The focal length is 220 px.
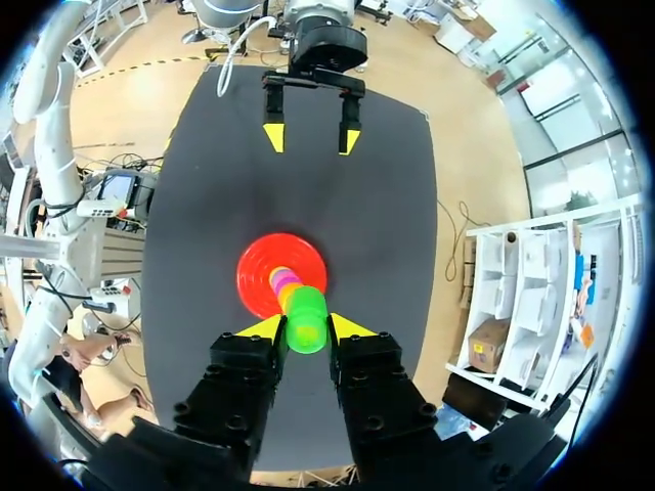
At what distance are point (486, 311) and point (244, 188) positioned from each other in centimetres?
167.6

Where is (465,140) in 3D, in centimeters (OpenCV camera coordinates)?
(137.6, -90.2, 147.3)

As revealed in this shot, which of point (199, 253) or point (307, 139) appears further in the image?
point (307, 139)

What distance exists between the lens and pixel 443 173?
1.372 metres

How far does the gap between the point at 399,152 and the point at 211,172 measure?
1.432ft

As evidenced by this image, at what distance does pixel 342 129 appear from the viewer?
0.258 m

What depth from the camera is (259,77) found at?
16.79 inches

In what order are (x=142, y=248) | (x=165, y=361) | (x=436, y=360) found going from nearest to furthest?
1. (x=165, y=361)
2. (x=142, y=248)
3. (x=436, y=360)

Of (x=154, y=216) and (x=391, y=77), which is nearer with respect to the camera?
(x=154, y=216)

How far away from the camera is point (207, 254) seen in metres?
0.385

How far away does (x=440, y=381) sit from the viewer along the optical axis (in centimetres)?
124.4

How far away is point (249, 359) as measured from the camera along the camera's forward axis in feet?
0.286

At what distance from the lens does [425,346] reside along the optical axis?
1.234m

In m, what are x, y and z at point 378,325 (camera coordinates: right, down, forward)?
(0.140, 0.191, 0.436)

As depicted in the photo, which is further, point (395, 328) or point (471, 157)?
point (471, 157)

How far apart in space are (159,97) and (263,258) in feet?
5.487

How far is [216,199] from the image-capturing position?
1.296ft

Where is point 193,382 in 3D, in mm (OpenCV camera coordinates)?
(-270, 322, 350)

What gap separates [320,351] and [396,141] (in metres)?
0.522

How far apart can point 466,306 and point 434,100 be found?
5.881 feet

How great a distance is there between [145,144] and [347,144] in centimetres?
146.9

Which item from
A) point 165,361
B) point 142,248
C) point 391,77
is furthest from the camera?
point 391,77

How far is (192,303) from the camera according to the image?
1.217 feet
